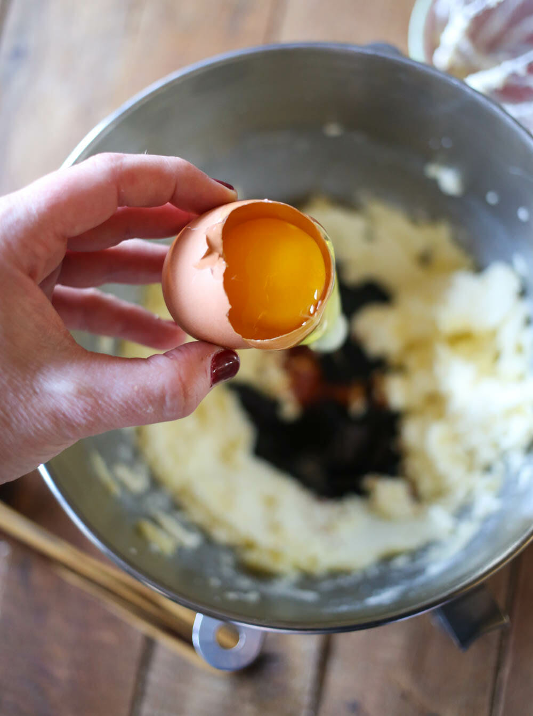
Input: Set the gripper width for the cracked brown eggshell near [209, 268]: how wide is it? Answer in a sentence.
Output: The width across the cracked brown eggshell near [209, 268] works out to 0.04 m.
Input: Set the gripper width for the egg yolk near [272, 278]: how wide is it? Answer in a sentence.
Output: The width across the egg yolk near [272, 278] works out to 0.03 m.
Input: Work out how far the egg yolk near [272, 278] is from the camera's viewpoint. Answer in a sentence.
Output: From the viewpoint of this photo, the egg yolk near [272, 278] is 0.23 m away.
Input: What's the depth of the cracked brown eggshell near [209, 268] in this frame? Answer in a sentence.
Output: The scene depth at the cracked brown eggshell near [209, 268] is 0.22 m.
